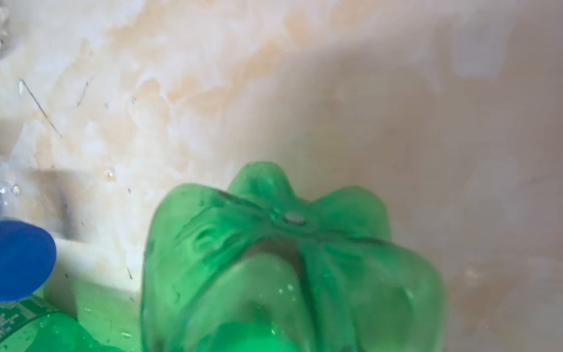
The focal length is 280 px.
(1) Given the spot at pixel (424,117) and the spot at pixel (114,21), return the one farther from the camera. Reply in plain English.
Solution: The spot at pixel (114,21) sits farther back.
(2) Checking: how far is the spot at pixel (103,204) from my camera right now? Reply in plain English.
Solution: 13.0 centimetres or so.
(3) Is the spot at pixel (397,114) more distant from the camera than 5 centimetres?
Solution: yes
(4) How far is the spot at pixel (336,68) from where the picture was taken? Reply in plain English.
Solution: Approximately 9.2 centimetres.
